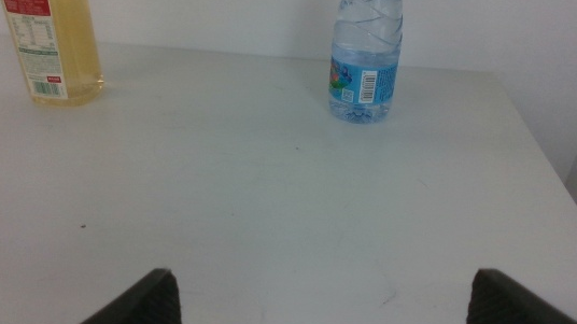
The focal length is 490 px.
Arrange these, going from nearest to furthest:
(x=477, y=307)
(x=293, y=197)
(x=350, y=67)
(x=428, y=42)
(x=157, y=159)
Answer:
(x=477, y=307)
(x=293, y=197)
(x=157, y=159)
(x=350, y=67)
(x=428, y=42)

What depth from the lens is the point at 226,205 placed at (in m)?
0.361

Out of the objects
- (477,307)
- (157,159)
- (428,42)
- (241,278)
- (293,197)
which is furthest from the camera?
(428,42)

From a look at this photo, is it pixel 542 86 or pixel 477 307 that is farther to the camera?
pixel 542 86

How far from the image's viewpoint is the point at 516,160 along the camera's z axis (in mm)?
439

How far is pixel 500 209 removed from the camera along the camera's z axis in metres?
0.373

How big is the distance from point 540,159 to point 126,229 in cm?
36.0

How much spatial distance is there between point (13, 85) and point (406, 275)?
0.449 meters

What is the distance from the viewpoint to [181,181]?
15.13 inches

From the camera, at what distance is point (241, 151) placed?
0.427 metres

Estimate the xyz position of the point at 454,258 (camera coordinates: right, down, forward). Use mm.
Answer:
(111, 65, 323)

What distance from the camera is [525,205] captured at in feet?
1.248

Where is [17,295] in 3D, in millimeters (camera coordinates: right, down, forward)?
(-156, 77, 281)

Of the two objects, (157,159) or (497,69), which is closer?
(157,159)

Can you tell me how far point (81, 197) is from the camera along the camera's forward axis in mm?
362

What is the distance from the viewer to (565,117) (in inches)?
25.09

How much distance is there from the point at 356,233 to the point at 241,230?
0.265 ft

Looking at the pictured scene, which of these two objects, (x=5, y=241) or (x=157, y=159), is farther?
(x=157, y=159)

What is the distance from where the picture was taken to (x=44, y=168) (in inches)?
15.44

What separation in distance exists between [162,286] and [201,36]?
55.2 cm

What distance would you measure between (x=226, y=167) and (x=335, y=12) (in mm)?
284

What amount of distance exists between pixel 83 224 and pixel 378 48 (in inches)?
11.35

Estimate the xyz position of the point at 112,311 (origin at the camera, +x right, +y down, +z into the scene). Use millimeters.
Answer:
(-34, 29, 93)
